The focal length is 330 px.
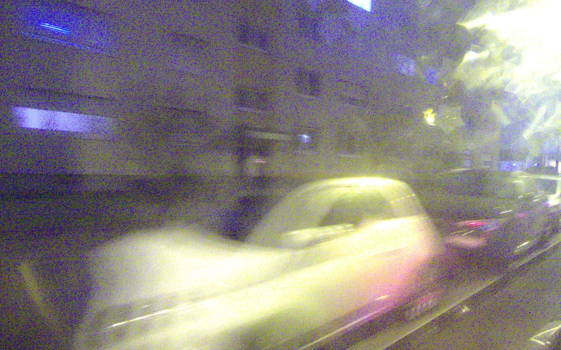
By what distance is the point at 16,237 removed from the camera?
5.55 metres

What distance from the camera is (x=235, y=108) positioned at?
46.0 ft

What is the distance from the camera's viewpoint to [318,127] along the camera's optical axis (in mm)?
17178

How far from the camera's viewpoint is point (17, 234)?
569 centimetres

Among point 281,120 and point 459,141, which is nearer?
point 281,120

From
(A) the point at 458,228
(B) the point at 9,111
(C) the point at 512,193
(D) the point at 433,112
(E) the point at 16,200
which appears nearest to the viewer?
(A) the point at 458,228

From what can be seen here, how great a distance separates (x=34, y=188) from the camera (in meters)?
10.0

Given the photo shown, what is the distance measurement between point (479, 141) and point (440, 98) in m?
7.34

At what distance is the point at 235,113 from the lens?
1405cm

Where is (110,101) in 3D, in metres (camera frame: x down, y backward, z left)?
(-2.44, -11.25, 5.85)

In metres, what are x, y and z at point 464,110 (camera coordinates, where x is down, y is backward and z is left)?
(-5.05, -26.60, -14.94)

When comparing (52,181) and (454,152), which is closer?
(52,181)

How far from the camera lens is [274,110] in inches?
608

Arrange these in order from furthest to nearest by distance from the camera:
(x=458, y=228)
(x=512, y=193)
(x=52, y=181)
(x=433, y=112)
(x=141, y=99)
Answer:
1. (x=433, y=112)
2. (x=141, y=99)
3. (x=52, y=181)
4. (x=512, y=193)
5. (x=458, y=228)

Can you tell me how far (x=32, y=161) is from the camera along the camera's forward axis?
9.93 meters

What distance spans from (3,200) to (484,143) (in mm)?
32876

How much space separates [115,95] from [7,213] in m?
5.92

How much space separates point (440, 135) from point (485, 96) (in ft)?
27.5

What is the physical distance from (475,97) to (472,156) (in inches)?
190

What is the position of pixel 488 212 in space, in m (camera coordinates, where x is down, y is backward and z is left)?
(0.57, -5.11, -3.25)

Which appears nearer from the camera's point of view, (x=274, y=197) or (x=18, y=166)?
(x=274, y=197)

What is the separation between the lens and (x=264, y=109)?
50.8 feet

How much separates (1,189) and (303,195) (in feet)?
35.8
